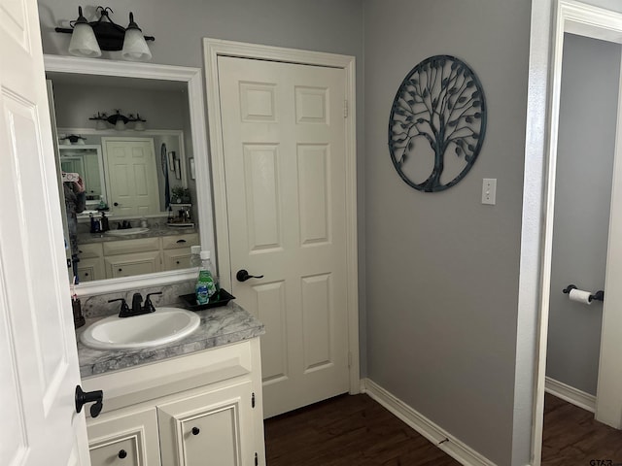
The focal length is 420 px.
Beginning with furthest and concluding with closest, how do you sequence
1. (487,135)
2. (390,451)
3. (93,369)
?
(390,451) > (487,135) > (93,369)

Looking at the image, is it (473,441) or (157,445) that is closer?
(157,445)

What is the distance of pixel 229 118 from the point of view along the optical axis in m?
2.13

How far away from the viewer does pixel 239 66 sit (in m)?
2.12

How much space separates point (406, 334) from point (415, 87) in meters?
1.32

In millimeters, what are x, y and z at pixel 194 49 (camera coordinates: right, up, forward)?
(-558, 881, 2008)

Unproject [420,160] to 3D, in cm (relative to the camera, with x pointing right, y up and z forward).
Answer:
(55, 37, 211)

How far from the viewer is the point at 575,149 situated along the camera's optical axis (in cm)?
237

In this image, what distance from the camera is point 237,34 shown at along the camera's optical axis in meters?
2.10

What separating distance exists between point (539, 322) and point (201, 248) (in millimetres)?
1592

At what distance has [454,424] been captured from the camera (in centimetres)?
208

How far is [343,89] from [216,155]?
0.86m

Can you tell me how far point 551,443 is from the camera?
2.09 m

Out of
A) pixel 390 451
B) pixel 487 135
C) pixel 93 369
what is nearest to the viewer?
pixel 93 369

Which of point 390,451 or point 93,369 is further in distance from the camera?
point 390,451

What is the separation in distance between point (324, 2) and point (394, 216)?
125 centimetres

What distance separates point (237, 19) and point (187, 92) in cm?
46

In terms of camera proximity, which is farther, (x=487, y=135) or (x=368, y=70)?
(x=368, y=70)

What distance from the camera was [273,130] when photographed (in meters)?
2.26

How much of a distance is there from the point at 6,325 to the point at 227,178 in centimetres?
160

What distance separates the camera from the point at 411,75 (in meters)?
2.13

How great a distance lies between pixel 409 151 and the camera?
7.13ft

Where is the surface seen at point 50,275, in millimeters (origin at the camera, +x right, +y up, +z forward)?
(-544, -88, 871)
